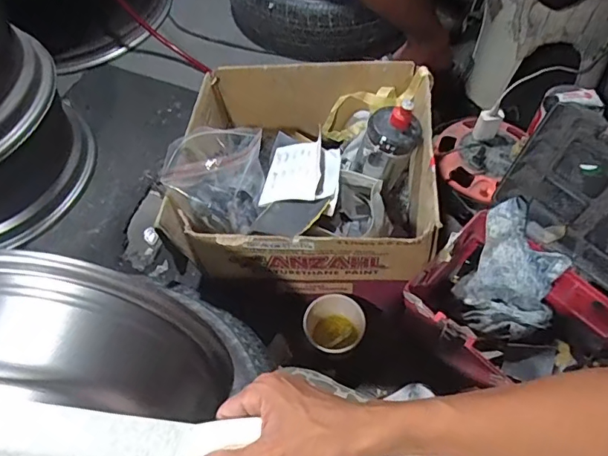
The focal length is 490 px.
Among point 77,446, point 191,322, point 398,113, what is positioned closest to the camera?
point 77,446

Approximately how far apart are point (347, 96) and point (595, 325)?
517 mm

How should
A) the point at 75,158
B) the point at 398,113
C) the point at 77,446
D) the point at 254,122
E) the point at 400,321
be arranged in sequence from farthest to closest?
the point at 75,158, the point at 254,122, the point at 400,321, the point at 398,113, the point at 77,446

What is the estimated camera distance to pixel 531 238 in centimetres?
73.5

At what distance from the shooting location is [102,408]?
1.382 feet

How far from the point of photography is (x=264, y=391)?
38.8 centimetres

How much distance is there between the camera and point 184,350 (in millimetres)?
522

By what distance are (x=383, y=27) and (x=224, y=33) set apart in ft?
1.276

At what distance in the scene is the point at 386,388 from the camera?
2.553ft

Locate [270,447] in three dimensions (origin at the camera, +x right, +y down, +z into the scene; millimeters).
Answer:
(-25, 163, 364)

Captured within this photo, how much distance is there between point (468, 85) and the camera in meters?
1.063

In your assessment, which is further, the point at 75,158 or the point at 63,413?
the point at 75,158

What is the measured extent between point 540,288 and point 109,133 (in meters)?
0.917

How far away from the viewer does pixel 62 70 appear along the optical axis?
1.124 metres

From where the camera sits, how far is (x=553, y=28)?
3.029 ft

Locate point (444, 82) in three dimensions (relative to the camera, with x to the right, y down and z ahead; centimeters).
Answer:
(31.2, -32.2, 108.9)

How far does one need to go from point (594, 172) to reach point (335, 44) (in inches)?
25.92

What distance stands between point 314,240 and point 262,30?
68.8 centimetres

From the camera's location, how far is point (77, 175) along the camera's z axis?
1.037 meters

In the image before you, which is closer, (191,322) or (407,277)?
(191,322)

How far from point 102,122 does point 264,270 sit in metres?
0.610

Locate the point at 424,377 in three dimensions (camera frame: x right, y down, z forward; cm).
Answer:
(18.9, 23.4, 76.8)

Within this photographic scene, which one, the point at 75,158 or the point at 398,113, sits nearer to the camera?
the point at 398,113
